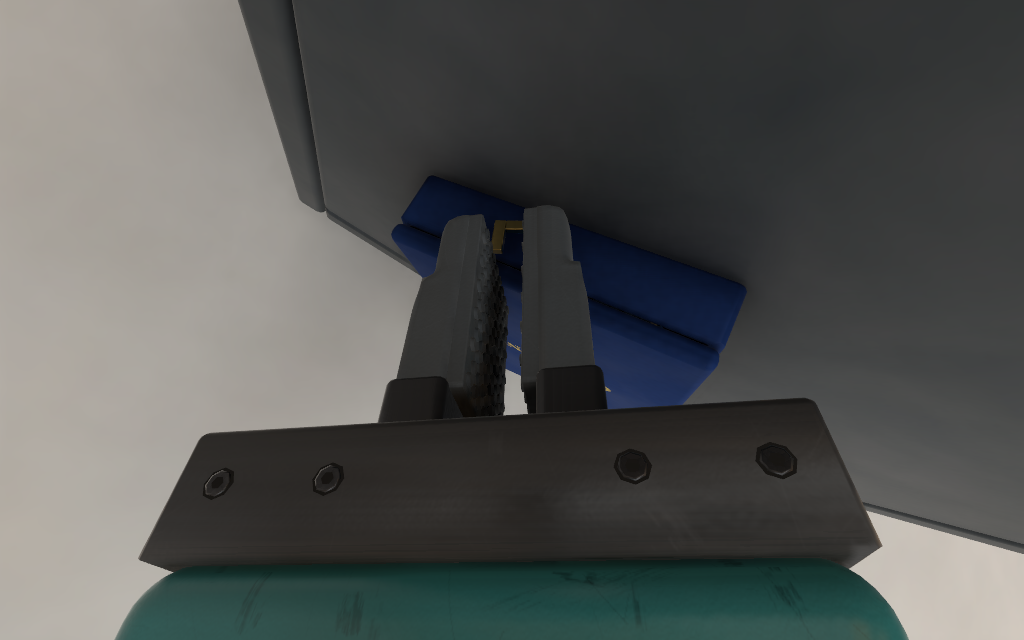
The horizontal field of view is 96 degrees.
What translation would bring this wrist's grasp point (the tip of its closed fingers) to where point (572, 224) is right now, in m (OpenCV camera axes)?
(0.020, -0.017, 0.027)

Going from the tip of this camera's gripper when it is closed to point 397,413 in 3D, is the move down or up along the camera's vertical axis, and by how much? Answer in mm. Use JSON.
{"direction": "down", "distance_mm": 31}

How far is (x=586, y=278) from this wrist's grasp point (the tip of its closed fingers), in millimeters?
30

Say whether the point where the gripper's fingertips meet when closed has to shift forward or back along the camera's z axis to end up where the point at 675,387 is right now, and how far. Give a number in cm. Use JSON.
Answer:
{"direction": "forward", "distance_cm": 3.2}

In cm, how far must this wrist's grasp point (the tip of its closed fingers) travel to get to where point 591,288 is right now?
3.0

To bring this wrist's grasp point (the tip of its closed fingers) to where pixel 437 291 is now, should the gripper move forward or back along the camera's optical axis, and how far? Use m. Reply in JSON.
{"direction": "back", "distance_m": 0.031}

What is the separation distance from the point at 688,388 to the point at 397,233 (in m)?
0.116

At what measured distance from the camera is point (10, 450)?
0.932 feet

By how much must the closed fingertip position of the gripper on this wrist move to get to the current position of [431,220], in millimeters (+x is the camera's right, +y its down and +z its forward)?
(-30, -21, 37)

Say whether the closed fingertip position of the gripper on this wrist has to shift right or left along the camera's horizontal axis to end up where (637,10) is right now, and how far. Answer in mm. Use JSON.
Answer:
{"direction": "right", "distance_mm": 21}

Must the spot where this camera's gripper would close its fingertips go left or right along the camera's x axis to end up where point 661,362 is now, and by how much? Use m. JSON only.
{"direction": "right", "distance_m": 0.047}

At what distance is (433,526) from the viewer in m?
0.060

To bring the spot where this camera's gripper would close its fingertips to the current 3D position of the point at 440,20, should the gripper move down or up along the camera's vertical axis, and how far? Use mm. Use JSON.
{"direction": "up", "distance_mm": 53}

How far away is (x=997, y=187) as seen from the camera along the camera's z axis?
79mm

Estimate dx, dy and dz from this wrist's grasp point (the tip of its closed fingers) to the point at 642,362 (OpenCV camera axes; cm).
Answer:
(4.3, 3.0, 2.5)

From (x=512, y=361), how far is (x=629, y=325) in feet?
0.450

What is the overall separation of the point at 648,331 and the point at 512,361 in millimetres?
140

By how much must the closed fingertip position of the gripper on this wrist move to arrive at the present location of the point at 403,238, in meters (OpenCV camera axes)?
(-0.040, -0.014, 0.037)

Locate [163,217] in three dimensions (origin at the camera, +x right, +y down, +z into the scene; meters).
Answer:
(-0.243, -0.072, 0.322)

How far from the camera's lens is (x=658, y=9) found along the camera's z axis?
80 mm
